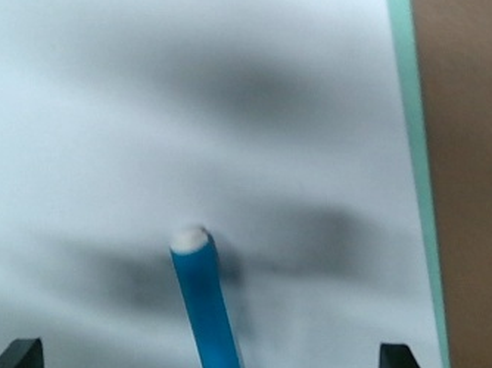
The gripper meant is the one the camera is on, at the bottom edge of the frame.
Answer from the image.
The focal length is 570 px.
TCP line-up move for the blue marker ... 0 cm left, 3 cm down
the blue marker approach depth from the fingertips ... 6 cm
